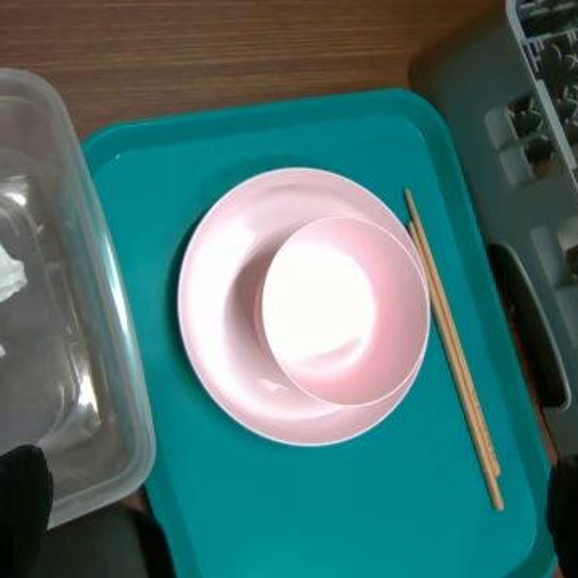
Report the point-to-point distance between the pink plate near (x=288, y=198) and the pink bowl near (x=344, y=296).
8.0cm

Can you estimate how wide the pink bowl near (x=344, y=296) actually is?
11.5cm

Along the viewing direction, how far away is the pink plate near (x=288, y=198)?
36.1cm

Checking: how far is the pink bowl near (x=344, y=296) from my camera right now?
37.5cm

